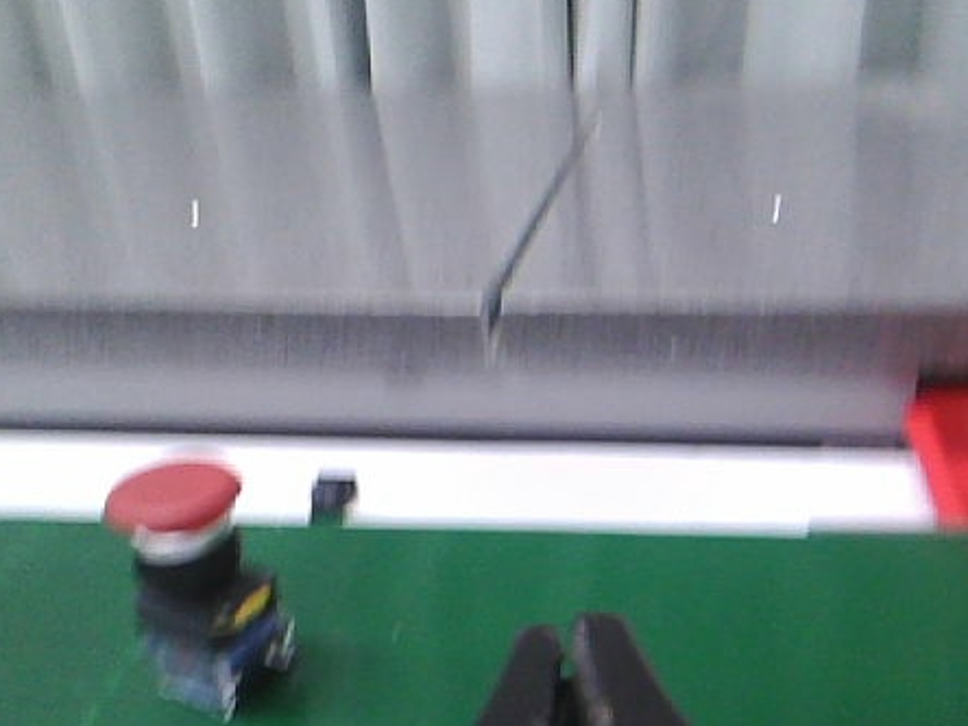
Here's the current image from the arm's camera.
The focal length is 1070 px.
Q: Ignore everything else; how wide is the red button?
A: I'd estimate 0.035m.
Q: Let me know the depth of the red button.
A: Roughly 0.312m.
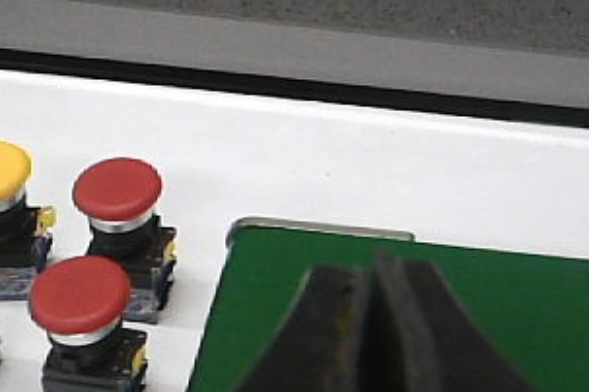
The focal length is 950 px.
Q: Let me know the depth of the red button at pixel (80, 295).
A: Roughly 0.367m.
